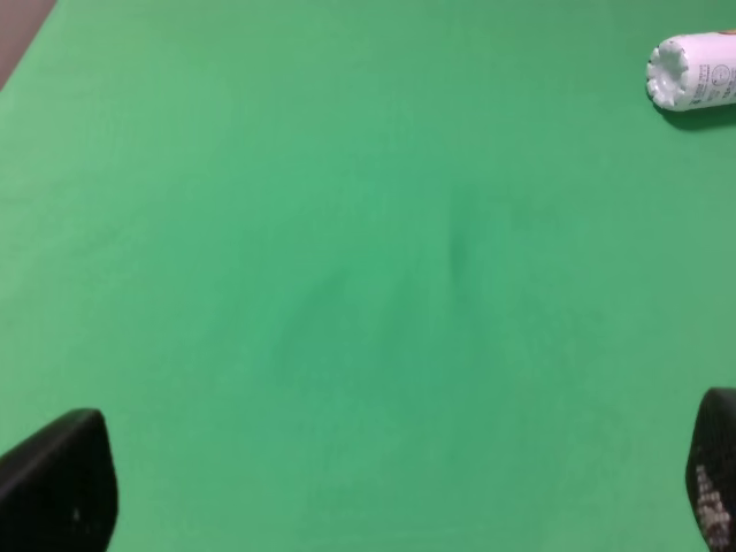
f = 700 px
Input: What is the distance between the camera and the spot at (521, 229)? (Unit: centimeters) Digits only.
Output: 41.8
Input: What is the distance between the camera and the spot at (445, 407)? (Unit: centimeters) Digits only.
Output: 35.4
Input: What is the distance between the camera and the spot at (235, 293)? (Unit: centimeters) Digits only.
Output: 37.3
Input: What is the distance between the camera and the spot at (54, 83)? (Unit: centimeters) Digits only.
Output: 43.0
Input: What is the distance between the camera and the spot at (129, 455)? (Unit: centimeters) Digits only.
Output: 10.3
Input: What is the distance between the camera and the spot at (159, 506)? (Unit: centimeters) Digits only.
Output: 11.0
